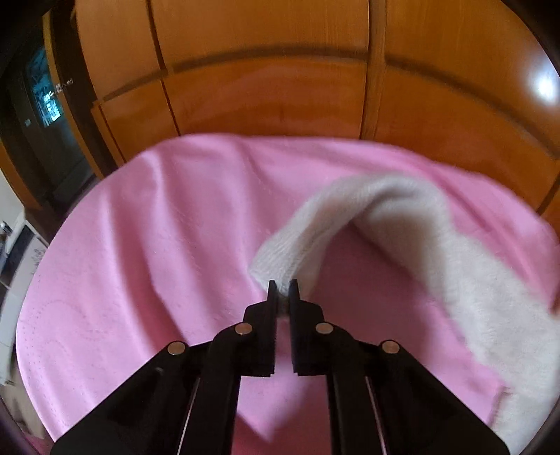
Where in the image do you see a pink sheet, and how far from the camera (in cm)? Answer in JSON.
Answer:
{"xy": [140, 245], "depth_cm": 16.8}

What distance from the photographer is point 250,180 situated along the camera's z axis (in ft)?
0.678

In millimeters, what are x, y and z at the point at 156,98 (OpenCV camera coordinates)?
(-236, -266, 311)

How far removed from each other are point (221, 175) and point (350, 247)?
146 millimetres

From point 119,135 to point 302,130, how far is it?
0.499 m

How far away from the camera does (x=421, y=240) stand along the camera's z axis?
5.33 inches

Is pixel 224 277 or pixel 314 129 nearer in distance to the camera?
pixel 224 277

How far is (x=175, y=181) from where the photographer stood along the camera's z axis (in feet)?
0.701

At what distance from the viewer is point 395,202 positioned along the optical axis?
0.447 ft

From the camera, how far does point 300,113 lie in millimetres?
279

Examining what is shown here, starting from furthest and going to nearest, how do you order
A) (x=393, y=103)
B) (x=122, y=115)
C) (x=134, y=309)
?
(x=122, y=115) → (x=393, y=103) → (x=134, y=309)

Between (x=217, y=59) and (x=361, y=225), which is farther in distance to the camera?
(x=217, y=59)

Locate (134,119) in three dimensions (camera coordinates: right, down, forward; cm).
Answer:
(-33.2, -26.8, 36.7)

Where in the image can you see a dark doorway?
(45, 105)

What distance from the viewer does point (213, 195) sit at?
7.89 inches

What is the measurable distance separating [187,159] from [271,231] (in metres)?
0.152

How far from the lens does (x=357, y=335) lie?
0.124 metres

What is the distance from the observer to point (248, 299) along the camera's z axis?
0.466 feet

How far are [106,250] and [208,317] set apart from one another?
137 millimetres
